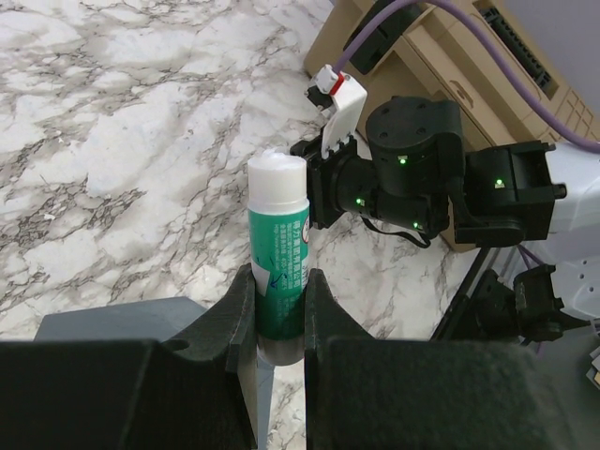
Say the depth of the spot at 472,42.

approximately 45.0 cm

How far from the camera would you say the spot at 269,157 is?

approximately 11.0 cm

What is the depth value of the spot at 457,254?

approximately 62.2 cm

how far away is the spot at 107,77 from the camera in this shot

approximately 42.8 cm

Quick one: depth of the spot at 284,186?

approximately 10.7 cm

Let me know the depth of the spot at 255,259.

approximately 11.9 cm

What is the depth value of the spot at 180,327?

approximately 35.2 cm

